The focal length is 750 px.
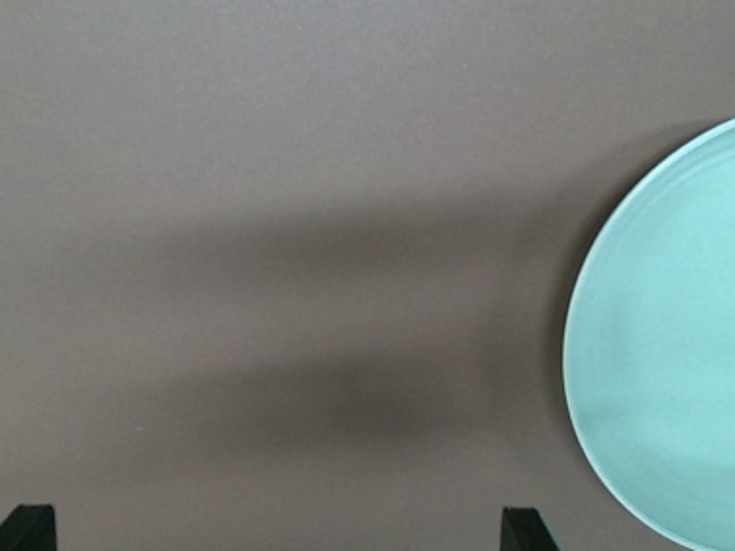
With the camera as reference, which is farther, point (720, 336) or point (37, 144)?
point (720, 336)

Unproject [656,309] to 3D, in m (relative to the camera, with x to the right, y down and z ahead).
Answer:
(0.123, 0.014, 0.328)

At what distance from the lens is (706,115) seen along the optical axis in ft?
1.03

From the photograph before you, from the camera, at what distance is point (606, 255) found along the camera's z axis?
0.31 meters

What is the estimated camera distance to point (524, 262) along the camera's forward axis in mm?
325

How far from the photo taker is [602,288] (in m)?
0.32

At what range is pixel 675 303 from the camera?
12.90 inches

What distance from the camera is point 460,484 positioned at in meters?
0.35

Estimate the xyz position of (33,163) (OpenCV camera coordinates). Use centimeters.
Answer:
(-14.1, -4.7, 30.7)

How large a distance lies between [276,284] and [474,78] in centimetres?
11.9

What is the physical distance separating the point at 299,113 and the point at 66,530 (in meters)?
0.22

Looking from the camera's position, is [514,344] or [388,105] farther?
[514,344]

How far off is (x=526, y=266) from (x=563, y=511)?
11.7 centimetres

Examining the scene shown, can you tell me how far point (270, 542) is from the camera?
1.155 feet

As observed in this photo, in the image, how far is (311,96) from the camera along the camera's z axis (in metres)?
0.30

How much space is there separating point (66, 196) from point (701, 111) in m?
0.27

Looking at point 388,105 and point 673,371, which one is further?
point 673,371

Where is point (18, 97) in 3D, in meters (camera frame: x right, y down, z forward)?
(-0.145, -0.074, 0.300)

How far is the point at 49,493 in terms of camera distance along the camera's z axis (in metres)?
0.34

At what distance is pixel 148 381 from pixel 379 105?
0.514 ft

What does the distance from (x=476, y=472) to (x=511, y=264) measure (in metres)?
0.10
